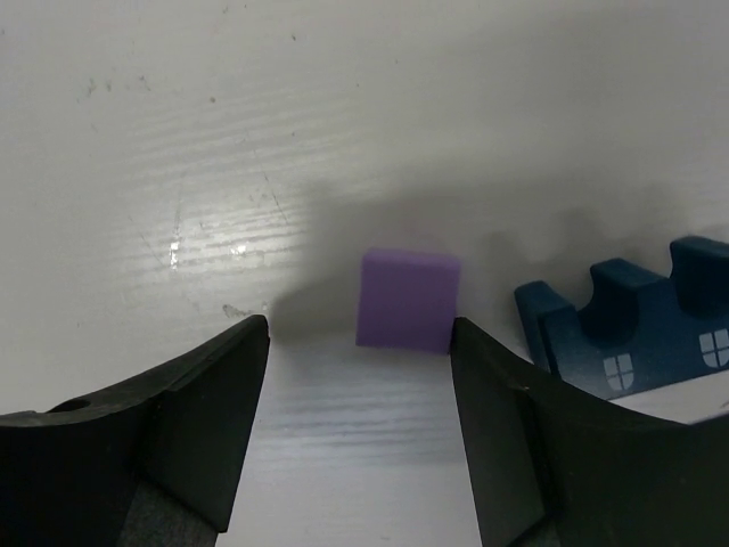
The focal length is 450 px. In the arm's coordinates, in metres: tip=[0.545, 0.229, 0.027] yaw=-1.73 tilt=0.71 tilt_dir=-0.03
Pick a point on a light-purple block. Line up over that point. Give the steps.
Light-purple block: pixel (408, 295)
Going straight down, the gripper lands at: (356, 327)
Error right in the image: about 0.017 m
Error up in the image: about 0.012 m
Image right, in the arm's axes = (cos(yaw), sin(yaw)) = (cos(-1.73), sin(-1.73)) = (-0.159, -0.987)
Image up, in the arm's axes = (-sin(yaw), cos(yaw)) = (0.987, -0.159)
Move = error right * image right + error up * image up = 0.017 * (-0.159, -0.987) + 0.012 * (0.987, -0.159) = (0.009, -0.019) m
Goal = tip + move = (0.545, 0.229) + (0.009, -0.019) = (0.554, 0.210) m
Distance to move = sqrt(0.009^2 + (-0.019)^2) = 0.021 m
Lined up to begin with (within 0.02 m)? 0.021 >= 0.02, so no
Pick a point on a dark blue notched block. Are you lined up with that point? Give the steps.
Dark blue notched block: pixel (652, 331)
Going straight down, the gripper lands at: (356, 327)
Error right in the image: about 0.082 m
Error up in the image: about 0.008 m
Image right, in the arm's axes = (cos(yaw), sin(yaw)) = (cos(-1.73), sin(-1.73)) = (-0.159, -0.987)
Image up, in the arm's axes = (-sin(yaw), cos(yaw)) = (0.987, -0.159)
Move = error right * image right + error up * image up = 0.082 * (-0.159, -0.987) + 0.008 * (0.987, -0.159) = (-0.005, -0.082) m
Goal = tip + move = (0.545, 0.229) + (-0.005, -0.082) = (0.540, 0.147) m
Distance to move = sqrt((-0.005)^2 + (-0.082)^2) = 0.082 m
Lined up (within 0.02 m)? 0.082 >= 0.02, so no
